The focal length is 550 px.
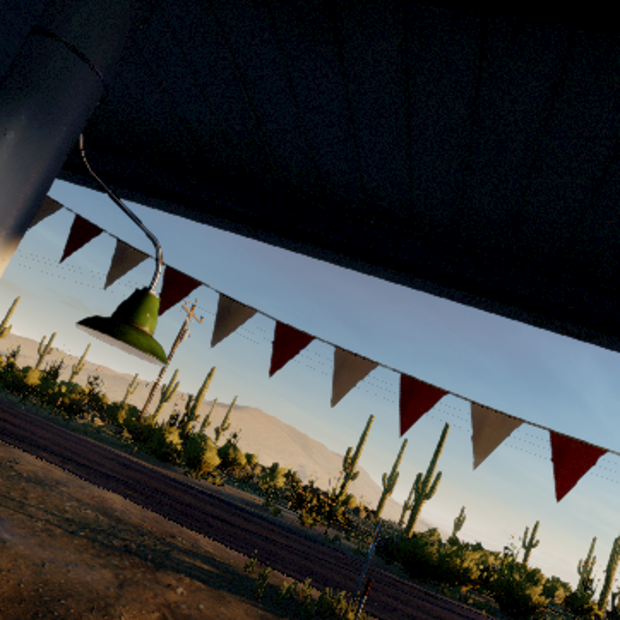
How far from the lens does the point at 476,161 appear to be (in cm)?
303

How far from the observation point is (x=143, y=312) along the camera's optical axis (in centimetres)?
280

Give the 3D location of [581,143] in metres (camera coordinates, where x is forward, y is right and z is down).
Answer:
(2.61, 1.25, -0.75)

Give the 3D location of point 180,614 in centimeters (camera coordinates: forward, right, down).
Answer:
(665, -166, 392)

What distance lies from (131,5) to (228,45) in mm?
988

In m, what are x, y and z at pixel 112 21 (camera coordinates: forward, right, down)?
(2.06, -0.69, -0.99)

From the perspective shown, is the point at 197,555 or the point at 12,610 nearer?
the point at 12,610

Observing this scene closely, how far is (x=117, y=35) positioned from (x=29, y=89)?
1.28 ft

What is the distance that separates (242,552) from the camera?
11.3m

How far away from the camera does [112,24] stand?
2.06 metres

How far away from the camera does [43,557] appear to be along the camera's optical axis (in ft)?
22.2

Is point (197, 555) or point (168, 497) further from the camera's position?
point (168, 497)

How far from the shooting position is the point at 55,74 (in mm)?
1939

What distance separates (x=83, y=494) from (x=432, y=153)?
35.7 ft

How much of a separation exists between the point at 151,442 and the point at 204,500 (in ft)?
31.3

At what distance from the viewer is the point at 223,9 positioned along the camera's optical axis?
9.23 feet

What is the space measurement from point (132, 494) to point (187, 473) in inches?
448

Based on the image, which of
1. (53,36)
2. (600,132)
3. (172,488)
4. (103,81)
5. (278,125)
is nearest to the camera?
(53,36)

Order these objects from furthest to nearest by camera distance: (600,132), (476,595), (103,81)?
(476,595), (600,132), (103,81)

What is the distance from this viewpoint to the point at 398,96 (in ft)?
9.32

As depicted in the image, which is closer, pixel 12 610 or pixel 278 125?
pixel 278 125

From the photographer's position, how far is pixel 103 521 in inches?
378

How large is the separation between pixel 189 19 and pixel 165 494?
14.7m
